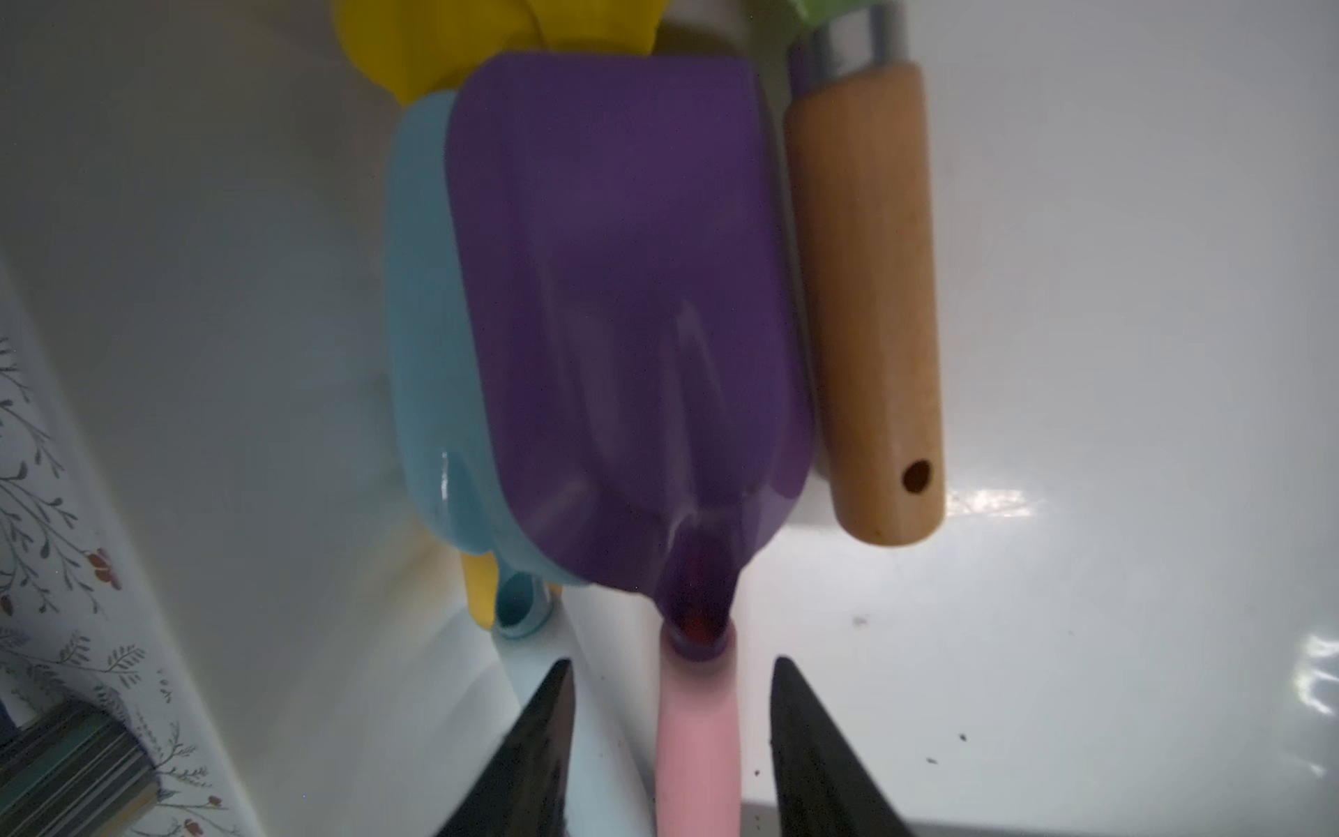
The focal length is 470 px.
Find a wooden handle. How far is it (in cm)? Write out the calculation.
Location: (863, 290)
Edges: (851, 76), (886, 544)
Size in the image = sqrt((886 - 851)^2 + (544 - 76)^2) = 469 px
Actual size: about 7.4 cm
Depth = focal length * actual size / size in the image = 470 * 7.4 / 469 = 7.4 cm
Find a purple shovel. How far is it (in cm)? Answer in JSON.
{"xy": [623, 327], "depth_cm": 7.5}
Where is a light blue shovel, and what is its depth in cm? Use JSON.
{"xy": [420, 327], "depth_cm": 9.3}
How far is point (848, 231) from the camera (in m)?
0.074
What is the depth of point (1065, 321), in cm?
9.5
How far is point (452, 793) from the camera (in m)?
0.132
